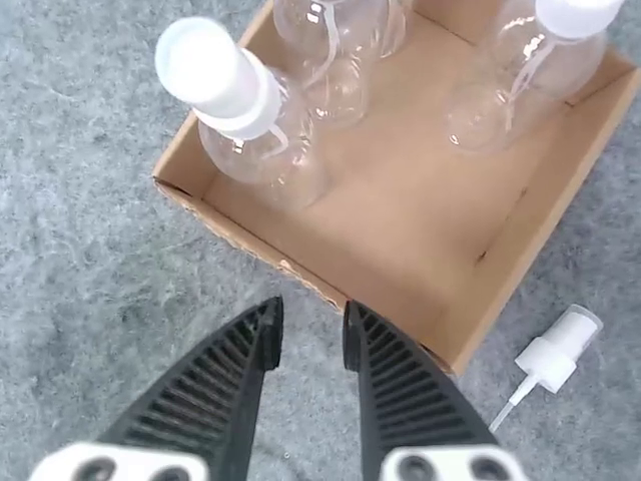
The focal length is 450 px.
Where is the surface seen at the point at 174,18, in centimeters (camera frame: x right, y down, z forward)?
(-9.4, -13.5, 27.4)

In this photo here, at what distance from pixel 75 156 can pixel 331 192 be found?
15.1 centimetres

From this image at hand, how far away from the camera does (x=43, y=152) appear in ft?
0.875

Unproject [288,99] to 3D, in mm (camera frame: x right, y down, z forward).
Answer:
(-13, -46, 146)

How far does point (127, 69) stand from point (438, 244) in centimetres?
21.1

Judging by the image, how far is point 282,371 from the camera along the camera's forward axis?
0.245m

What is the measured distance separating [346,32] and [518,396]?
0.645ft

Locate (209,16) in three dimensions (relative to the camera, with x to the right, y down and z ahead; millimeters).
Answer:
(-72, -135, 271)

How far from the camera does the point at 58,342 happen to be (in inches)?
9.81

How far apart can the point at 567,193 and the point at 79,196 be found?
0.833 feet

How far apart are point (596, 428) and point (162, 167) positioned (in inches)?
10.05

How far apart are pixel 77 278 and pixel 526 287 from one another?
24.9 cm

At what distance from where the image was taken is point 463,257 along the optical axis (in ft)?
0.815

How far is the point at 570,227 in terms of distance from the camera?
0.251 m

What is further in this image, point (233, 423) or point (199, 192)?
point (199, 192)

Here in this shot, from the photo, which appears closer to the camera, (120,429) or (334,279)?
(120,429)

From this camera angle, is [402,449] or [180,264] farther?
[180,264]

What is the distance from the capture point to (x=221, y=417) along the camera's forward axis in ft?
0.300

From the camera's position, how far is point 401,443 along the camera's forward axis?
0.273 ft

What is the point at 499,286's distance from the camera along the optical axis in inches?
7.59

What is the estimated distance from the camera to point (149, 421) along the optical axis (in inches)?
3.51
